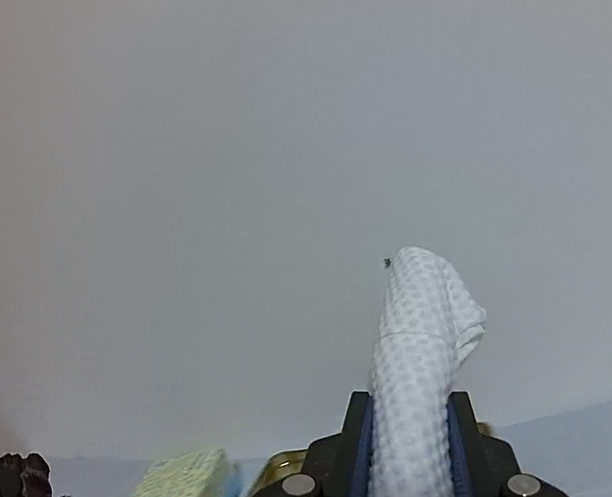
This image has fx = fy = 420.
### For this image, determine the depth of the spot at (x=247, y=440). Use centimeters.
43.6 centimeters

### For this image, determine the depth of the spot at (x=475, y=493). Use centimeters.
6.6 centimeters

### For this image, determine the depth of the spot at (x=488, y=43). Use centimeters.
27.7 centimeters

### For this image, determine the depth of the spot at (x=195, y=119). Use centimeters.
37.0 centimeters

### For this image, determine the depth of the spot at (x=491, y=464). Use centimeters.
7.5 centimeters

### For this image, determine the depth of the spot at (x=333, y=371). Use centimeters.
38.9 centimeters

